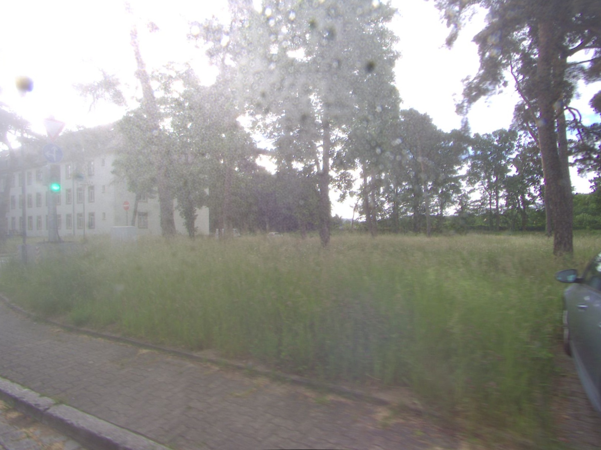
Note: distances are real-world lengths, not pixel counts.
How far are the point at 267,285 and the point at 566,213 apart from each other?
9711 mm

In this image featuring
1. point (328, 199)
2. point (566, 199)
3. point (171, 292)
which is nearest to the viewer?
point (171, 292)

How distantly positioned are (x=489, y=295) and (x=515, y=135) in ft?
10.9

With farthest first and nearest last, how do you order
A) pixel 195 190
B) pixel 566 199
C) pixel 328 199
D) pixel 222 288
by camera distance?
pixel 195 190 → pixel 328 199 → pixel 566 199 → pixel 222 288

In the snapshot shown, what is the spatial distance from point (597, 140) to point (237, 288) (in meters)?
10.3

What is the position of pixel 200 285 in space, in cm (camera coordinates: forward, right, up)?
(538, -145, -85)

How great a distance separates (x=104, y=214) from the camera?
4997 centimetres

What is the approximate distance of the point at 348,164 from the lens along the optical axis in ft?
65.0

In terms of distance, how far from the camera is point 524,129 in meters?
6.00

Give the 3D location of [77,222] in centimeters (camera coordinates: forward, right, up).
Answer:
(5347, -3211, 40)

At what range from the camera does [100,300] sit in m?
6.12

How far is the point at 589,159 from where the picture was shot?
8.65 m

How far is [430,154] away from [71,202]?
168ft

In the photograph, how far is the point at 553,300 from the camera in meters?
5.55

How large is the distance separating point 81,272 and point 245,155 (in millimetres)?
14463

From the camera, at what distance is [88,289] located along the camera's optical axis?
6.39 meters

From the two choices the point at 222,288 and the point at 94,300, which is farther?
the point at 94,300

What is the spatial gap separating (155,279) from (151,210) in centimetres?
5090

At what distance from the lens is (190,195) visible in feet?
88.4

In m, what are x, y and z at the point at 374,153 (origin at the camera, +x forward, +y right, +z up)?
(21.50, 4.31, 3.99)

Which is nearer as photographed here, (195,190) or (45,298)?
(45,298)

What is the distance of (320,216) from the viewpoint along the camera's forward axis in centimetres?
2043

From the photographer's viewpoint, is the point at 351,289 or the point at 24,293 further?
the point at 24,293
